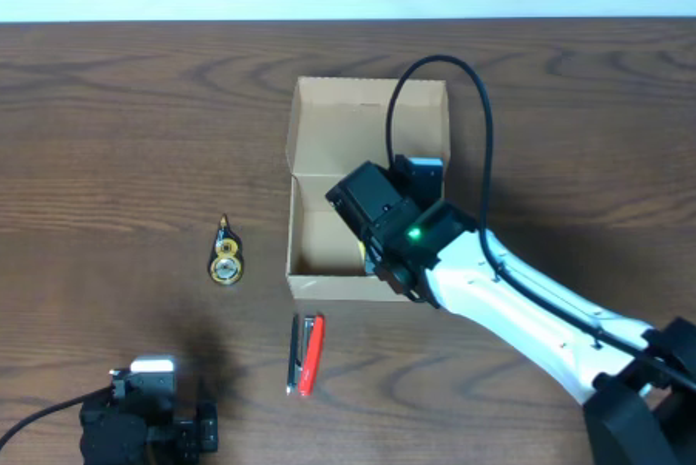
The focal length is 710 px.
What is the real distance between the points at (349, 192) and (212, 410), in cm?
28.9
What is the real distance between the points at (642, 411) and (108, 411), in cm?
52.6
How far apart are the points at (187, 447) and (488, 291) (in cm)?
39.1
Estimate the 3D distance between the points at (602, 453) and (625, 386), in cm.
5.7
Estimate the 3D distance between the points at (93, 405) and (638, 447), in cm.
53.8
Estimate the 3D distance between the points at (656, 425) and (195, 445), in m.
0.481
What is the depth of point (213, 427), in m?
0.761
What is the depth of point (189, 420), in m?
0.729
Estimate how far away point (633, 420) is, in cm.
43.2
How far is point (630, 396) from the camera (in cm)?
43.6
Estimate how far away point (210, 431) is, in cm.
76.4
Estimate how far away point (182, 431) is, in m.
0.732
